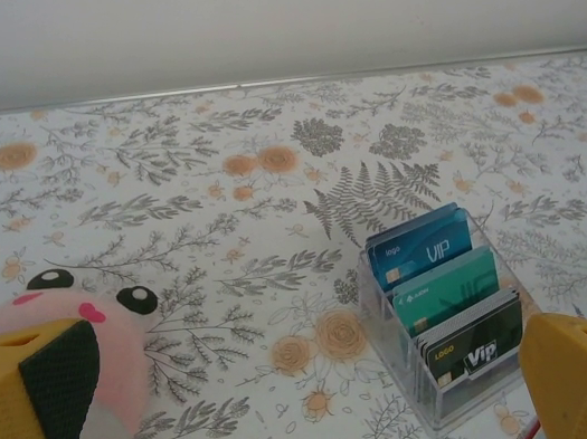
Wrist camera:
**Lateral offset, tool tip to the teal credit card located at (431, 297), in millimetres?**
Right 88 mm.

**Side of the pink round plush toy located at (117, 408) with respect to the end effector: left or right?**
Left.

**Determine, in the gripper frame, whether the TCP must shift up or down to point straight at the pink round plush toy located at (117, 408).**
Down.

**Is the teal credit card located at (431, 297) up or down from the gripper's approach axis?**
Down.

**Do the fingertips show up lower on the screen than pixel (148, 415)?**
No.

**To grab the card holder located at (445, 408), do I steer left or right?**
Right.

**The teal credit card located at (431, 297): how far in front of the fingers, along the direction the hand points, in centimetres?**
Roughly 17.0 cm.

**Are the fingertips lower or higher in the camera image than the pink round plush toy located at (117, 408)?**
Higher.

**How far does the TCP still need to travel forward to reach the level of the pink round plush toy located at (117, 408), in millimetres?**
Roughly 90 mm.

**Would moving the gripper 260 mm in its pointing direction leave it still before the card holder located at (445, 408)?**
No.

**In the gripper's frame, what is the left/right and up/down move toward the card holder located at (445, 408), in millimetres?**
Right 93 mm / down 188 mm.

